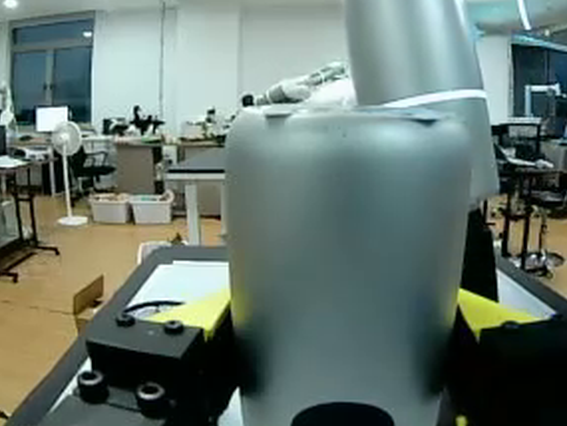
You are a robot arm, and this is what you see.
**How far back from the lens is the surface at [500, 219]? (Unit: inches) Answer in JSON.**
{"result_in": 125.2}

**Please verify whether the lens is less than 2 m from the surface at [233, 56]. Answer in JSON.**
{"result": false}

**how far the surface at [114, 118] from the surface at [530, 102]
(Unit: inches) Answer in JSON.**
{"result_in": 221.6}

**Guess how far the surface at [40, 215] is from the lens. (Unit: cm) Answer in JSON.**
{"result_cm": 396.7}

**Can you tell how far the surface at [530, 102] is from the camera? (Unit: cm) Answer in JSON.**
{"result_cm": 481.0}

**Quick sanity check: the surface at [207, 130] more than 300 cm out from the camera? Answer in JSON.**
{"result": true}

